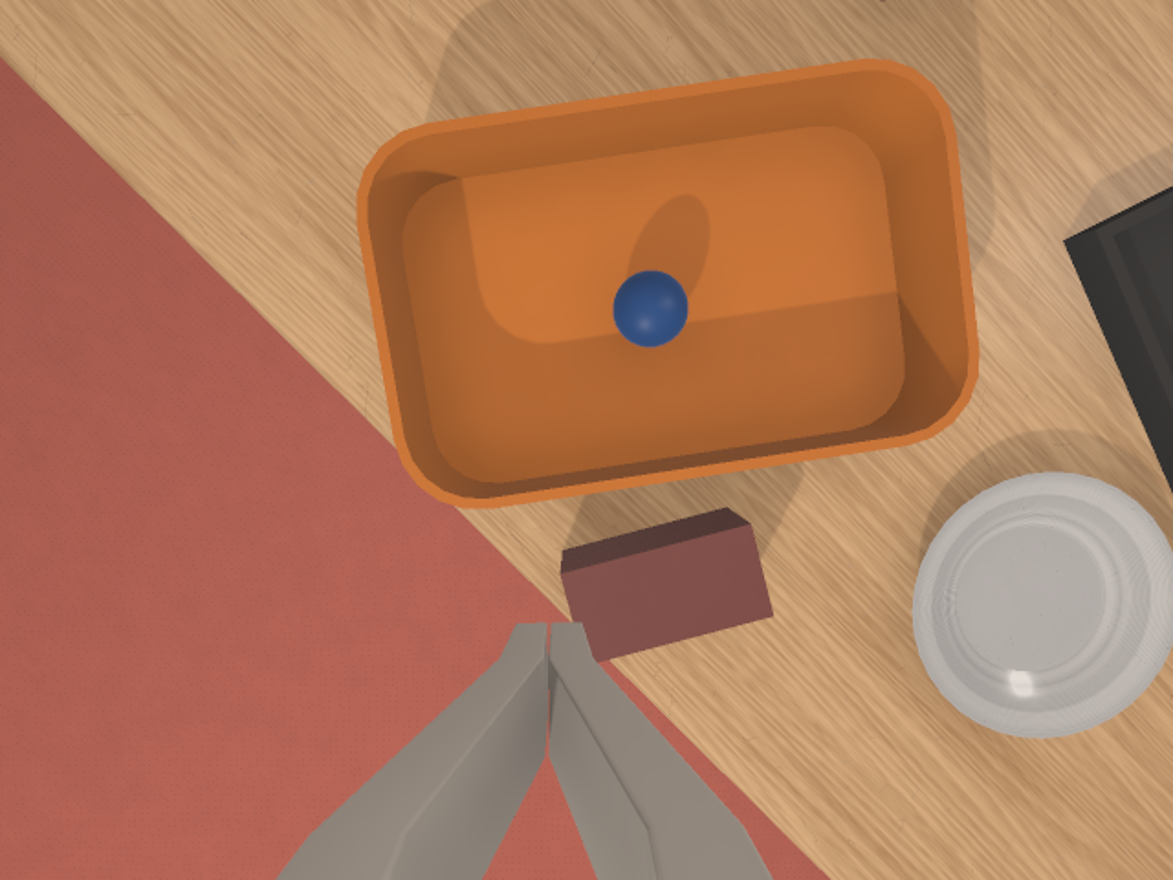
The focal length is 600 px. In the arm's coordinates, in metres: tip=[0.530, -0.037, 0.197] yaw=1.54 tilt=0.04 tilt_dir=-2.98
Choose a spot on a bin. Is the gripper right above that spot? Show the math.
Bin: pixel (708, 197)
Where the gripper would land: (566, 506)
Offset right in the image ≈ 0.085 m
Offset up in the image ≈ 0.187 m
Image right, in the arm's axes = (cos(yaw), sin(yaw)) = (cos(1.54), sin(1.54)) = (0.031, 1.000)
Image up, in the arm's axes = (-sin(yaw), cos(yaw)) = (-1.000, 0.031)
Move = offset right × image right + offset up × image up = 0.085 × (0.031, 1.000) + 0.187 × (-1.000, 0.031) = (-0.184, 0.091) m
Goal = tip + move = (0.530, -0.037) + (-0.184, 0.091) = (0.346, 0.054) m
Distance to move = √((-0.184)² + 0.091²) = 0.205 m
Lined up (within 0.02 m)? 0.205 ≥ 0.02, so no
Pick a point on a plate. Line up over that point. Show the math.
Plate: pixel (1045, 605)
Where the gripper would land: (566, 506)
Offset right in the image ≈ 0.300 m
Offset up in the image ≈ -0.064 m
Image right, in the arm's axes = (cos(yaw), sin(yaw)) = (cos(1.54), sin(1.54)) = (0.031, 1.000)
Image up, in the arm's axes = (-sin(yaw), cos(yaw)) = (-1.000, 0.031)
Move = offset right × image right + offset up × image up = 0.300 × (0.031, 1.000) + (-0.064) × (-1.000, 0.031) = (0.073, 0.298) m
Goal = tip + move = (0.530, -0.037) + (0.073, 0.298) = (0.603, 0.261) m
Distance to move = √(0.073² + 0.298²) = 0.307 m
Lined up before moving (within 0.02 m)? 0.307 ≥ 0.02, so no
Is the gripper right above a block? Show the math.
Block: pixel (666, 583)
Where the gripper would land: (566, 506)
Offset right in the image ≈ 0.054 m
Offset up in the image ≈ -0.033 m
Image right, in the arm's axes = (cos(yaw), sin(yaw)) = (cos(1.54), sin(1.54)) = (0.031, 1.000)
Image up, in the arm's axes = (-sin(yaw), cos(yaw)) = (-1.000, 0.031)
Move = offset right × image right + offset up × image up = 0.054 × (0.031, 1.000) + (-0.033) × (-1.000, 0.031) = (0.035, 0.053) m
Goal = tip + move = (0.530, -0.037) + (0.035, 0.053) = (0.565, 0.016) m
Distance to move = √(0.035² + 0.053²) = 0.064 m
Lined up (within 0.02 m)? 0.064 ≥ 0.02, so no
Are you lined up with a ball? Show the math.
Ball: pixel (649, 308)
Where the gripper would land: (566, 506)
Offset right in the image ≈ 0.045 m
Offset up in the image ≈ 0.114 m
Image right, in the arm's axes = (cos(yaw), sin(yaw)) = (cos(1.54), sin(1.54)) = (0.031, 1.000)
Image up, in the arm's axes = (-sin(yaw), cos(yaw)) = (-1.000, 0.031)
Move = offset right × image right + offset up × image up = 0.045 × (0.031, 1.000) + 0.114 × (-1.000, 0.031) = (-0.113, 0.049) m
Goal = tip + move = (0.530, -0.037) + (-0.113, 0.049) = (0.417, 0.012) m
Distance to move = √((-0.113)² + 0.049²) = 0.123 m
Lined up (within 0.02 m)? 0.123 ≥ 0.02, so no
